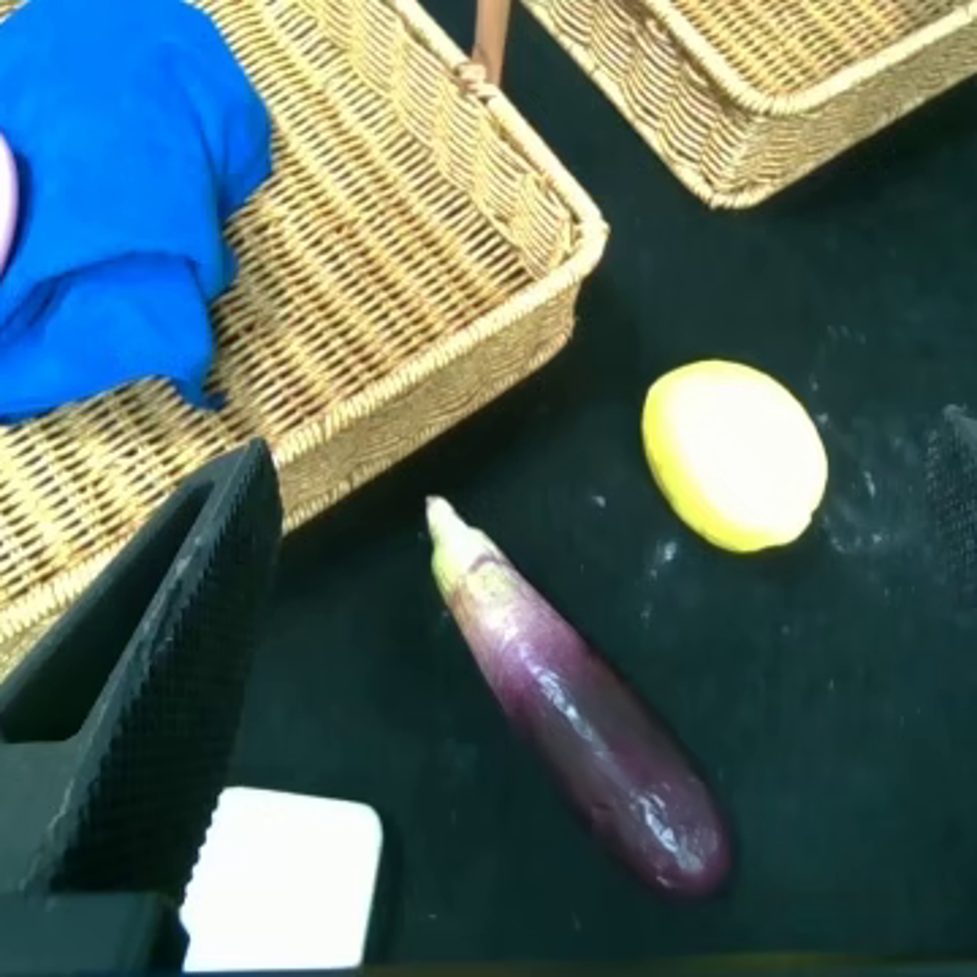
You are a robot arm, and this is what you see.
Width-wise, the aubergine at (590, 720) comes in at 3.8 centimeters.
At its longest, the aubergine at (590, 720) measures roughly 16.8 centimeters.
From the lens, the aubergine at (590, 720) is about 30.3 centimeters away.
